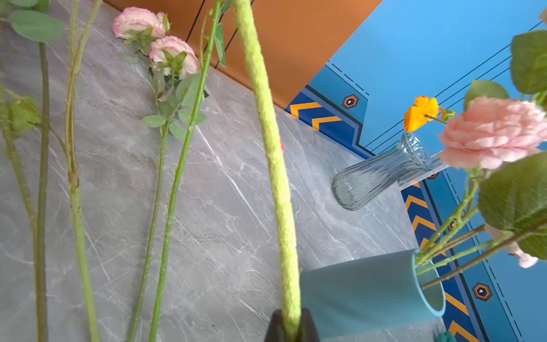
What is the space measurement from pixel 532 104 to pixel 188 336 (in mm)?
399

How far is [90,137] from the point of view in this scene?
350mm

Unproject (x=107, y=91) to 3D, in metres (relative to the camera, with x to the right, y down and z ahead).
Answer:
(-0.243, -0.109, 0.394)

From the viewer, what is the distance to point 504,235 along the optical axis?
18.0 cm

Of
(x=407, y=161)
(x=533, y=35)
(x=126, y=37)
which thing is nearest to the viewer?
(x=533, y=35)

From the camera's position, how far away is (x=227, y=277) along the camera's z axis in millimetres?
365

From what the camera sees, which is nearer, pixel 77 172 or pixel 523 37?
pixel 523 37

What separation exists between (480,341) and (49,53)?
1.103 m

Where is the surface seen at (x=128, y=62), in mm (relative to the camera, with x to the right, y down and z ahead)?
(-239, -167, 441)

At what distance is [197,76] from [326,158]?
15.64 inches

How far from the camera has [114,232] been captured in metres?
0.312

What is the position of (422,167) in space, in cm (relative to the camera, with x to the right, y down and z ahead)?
(30.7, -0.7, 48.8)

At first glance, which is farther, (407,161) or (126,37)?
(407,161)

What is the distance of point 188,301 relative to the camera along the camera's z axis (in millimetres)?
322

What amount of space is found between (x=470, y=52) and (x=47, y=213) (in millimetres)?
836

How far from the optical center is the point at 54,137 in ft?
1.065

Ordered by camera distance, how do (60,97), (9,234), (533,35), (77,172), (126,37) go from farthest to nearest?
1. (126,37)
2. (60,97)
3. (77,172)
4. (9,234)
5. (533,35)

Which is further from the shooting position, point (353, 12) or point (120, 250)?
point (353, 12)

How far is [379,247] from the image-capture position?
0.644 m

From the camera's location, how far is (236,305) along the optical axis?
353mm

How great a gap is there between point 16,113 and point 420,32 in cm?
69.6

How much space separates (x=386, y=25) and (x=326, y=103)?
0.723 feet

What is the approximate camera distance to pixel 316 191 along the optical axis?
59.0 cm
